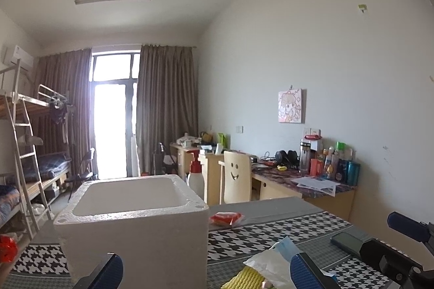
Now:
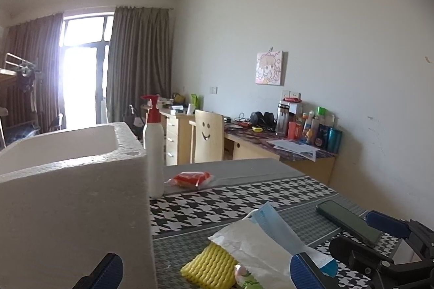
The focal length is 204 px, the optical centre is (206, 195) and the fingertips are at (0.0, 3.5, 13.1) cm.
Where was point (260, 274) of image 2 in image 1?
[279, 284]
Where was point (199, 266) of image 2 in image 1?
[235, 283]
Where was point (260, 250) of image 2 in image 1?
[280, 269]
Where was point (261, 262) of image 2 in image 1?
[280, 277]
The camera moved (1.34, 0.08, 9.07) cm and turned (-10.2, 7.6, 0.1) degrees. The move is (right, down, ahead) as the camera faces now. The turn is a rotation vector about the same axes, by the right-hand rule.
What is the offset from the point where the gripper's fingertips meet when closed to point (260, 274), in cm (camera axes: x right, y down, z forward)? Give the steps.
Match in image 1: (279, 284)
Lens distortion: too large to triangulate
Depth ~ 16.8 cm
Right of the camera ~ 4.8 cm
Down from the camera ~ 7.0 cm
Offset = (right, down, depth) - fingertips = (4.8, 7.0, 16.8) - (0.0, 3.5, 13.1) = (4.8, 3.5, 3.7) cm
If I closed now, would that point be between the fingertips? no
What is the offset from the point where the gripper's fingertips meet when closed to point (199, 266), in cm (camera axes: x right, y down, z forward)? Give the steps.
Match in image 1: (235, 283)
Lens distortion: too large to triangulate
Depth ~ 23.6 cm
Right of the camera ~ -0.8 cm
Down from the camera ~ 8.5 cm
Offset = (right, down, depth) - fingertips = (-0.8, 8.5, 23.6) - (0.0, 3.5, 13.1) = (-0.8, 5.0, 10.5) cm
If I closed now, would that point be between the fingertips? no
